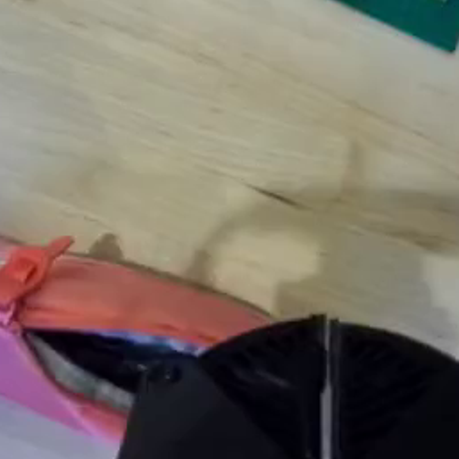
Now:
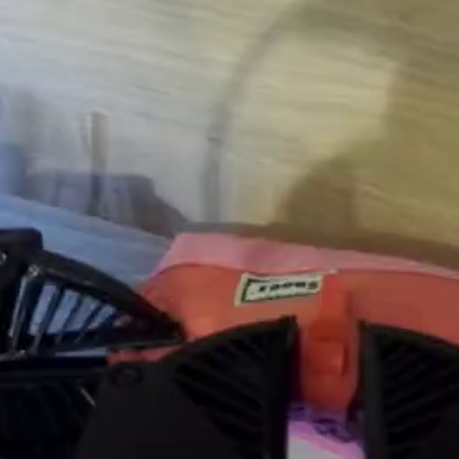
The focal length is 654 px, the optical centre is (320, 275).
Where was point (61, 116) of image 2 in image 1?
out of view
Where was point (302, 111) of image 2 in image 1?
[43, 153]
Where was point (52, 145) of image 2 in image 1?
out of view
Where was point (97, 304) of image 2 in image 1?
out of view
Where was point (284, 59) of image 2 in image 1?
[33, 116]
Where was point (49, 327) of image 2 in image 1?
out of view
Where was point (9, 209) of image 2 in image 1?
out of view
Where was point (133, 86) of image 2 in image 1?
out of view
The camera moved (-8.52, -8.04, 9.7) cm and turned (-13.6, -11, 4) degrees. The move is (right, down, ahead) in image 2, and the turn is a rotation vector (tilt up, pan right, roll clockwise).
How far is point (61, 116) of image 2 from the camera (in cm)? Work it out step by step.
Match in image 1: out of view, so can't triangulate
Estimated depth: about 28.1 cm
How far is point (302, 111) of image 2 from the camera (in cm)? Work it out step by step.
Match in image 1: (43, 153)
Lens distortion: small
Without the rotation = (43, 153) rotated by (13.6, 11, -4) degrees = (155, 11)
Shift in x = 155 - 302 = -147 px
Pixels from centre = 155 - 320 = -165 px
Depth = (focal length * move right - pixels from centre * move ahead) / shift = (654 * (-8.52) - (-165) * 9.7) / (-147) = (-5572.08 - (-1600.5)) / (-147) = -3971.58 / (-147) = 27.0 cm
